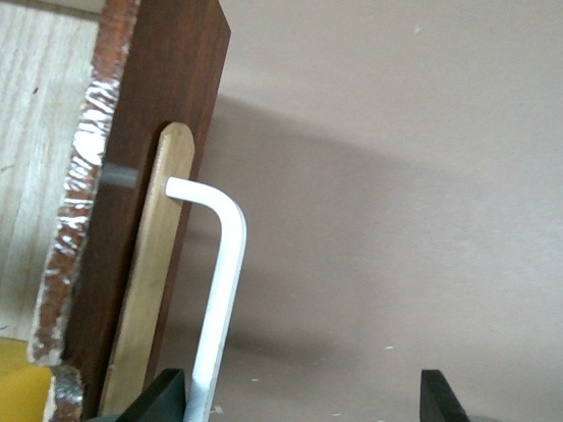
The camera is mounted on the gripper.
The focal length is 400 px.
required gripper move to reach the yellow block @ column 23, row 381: 4.7 inches to the left, 0.1 inches up, 0.1 inches forward
